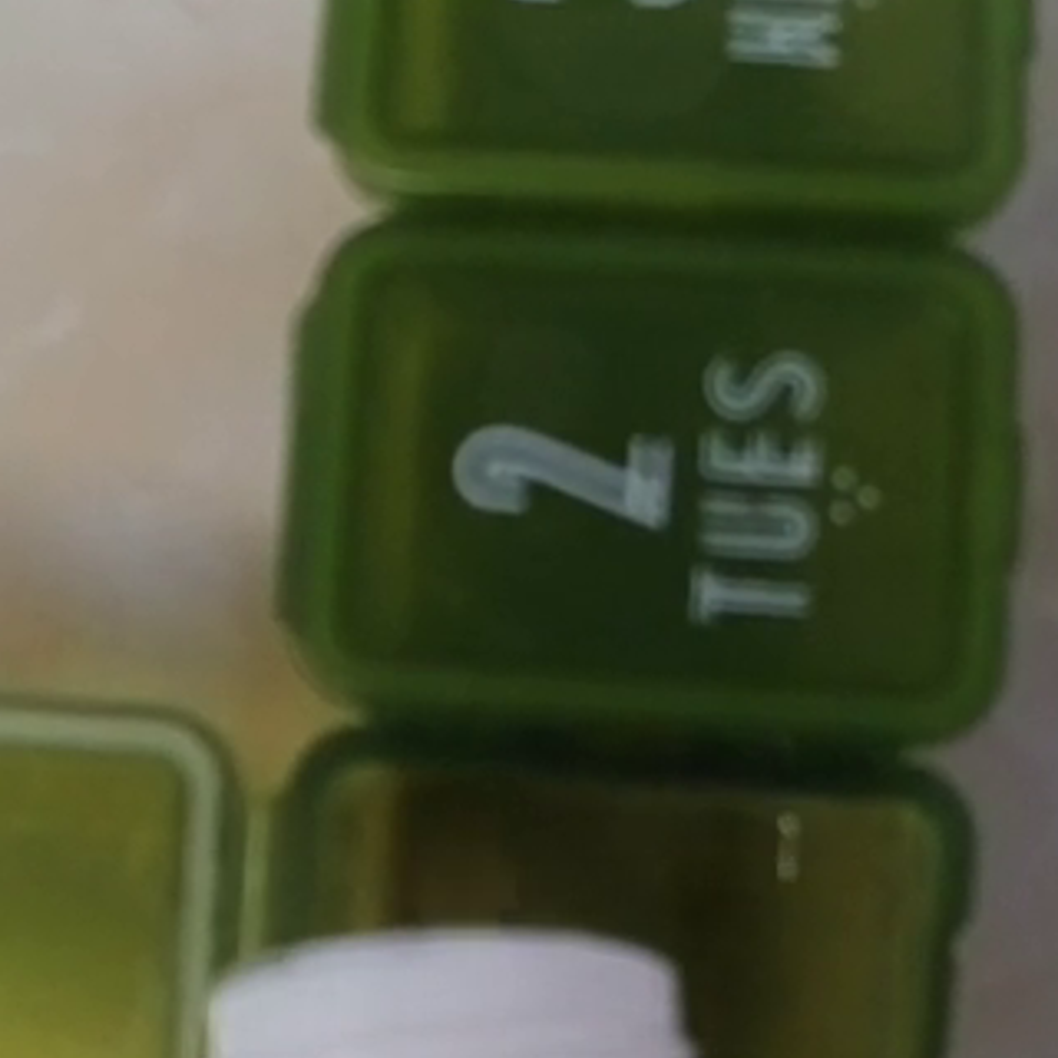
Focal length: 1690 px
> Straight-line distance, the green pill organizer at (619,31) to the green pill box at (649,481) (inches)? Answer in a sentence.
The distance separating the green pill organizer at (619,31) and the green pill box at (649,481) is roughly 1.0 in.
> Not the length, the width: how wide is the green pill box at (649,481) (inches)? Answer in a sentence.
The green pill box at (649,481) measures 1.1 in across.
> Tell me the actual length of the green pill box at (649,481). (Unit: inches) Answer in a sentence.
The longest side of the green pill box at (649,481) is approximately 1.6 in.
